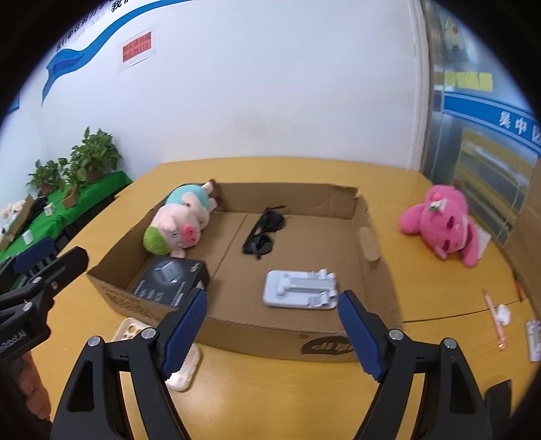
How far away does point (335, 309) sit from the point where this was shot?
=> 27.9 cm.
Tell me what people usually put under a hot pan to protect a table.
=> A trivet or heat-resistant mat
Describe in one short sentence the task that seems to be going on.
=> A gripper seems to be putting items into a cardboard box or taking them out.
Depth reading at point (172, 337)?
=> 7.0 cm.
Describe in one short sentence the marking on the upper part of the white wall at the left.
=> A wavy blue stripe curves across the wall.
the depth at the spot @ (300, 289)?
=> 28.8 cm.
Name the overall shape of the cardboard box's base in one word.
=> Rectangular
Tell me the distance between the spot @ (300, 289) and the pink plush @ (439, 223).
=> 31.8 cm.
